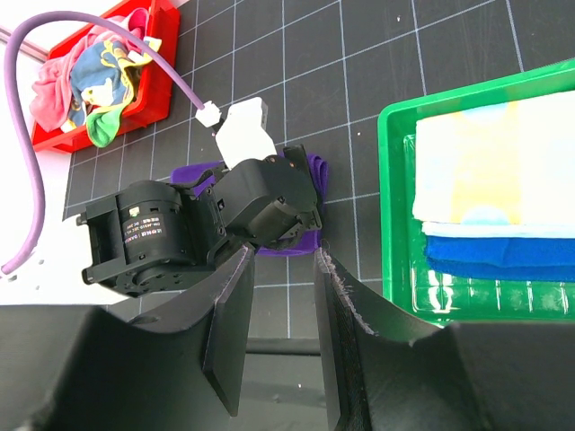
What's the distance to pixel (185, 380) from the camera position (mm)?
Around 58 mm

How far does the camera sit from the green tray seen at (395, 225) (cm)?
Around 38.1 cm

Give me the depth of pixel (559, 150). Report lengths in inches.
Around 12.8 in

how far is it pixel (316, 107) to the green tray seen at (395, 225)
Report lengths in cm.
Around 23.9 cm

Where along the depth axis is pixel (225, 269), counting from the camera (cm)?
Around 11.2 cm

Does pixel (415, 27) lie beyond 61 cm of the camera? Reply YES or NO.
NO

